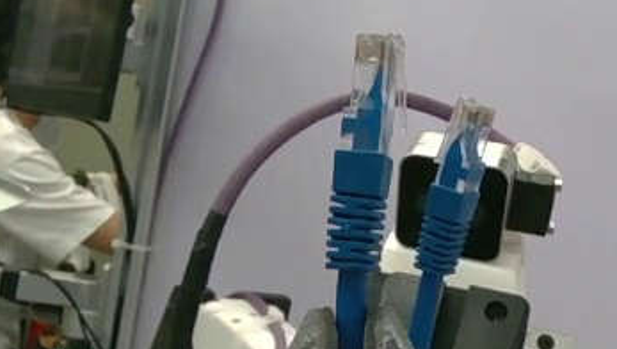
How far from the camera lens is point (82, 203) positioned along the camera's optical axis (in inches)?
57.10

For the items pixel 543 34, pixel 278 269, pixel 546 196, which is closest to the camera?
pixel 546 196

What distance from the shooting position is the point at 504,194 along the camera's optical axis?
0.922ft

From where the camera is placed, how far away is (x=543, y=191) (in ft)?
0.922

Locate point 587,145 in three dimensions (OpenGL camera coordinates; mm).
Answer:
(266, 28, -714)

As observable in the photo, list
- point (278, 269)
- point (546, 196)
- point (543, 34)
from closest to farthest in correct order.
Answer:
point (546, 196) < point (543, 34) < point (278, 269)

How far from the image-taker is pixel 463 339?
247 millimetres

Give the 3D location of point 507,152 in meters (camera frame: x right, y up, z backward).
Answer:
(0.076, 0.008, -0.287)

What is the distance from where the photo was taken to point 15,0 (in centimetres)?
158.7

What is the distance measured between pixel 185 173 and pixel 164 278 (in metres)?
0.108

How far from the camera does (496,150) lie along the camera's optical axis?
0.286 m

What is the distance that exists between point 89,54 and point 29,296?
0.865ft

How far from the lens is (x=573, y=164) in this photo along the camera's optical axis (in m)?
0.716

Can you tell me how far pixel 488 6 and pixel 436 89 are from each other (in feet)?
0.306

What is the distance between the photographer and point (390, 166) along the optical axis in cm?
13.9

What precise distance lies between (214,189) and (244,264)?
81mm

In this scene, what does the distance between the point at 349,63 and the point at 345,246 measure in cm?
63.8

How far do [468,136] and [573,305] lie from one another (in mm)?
586

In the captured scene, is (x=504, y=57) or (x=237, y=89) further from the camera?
(x=237, y=89)

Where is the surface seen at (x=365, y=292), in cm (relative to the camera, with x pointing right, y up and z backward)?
(1.0, -2.1, -13.5)

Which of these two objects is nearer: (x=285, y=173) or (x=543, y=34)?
(x=543, y=34)

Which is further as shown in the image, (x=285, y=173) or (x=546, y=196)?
(x=285, y=173)

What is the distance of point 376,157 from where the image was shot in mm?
135
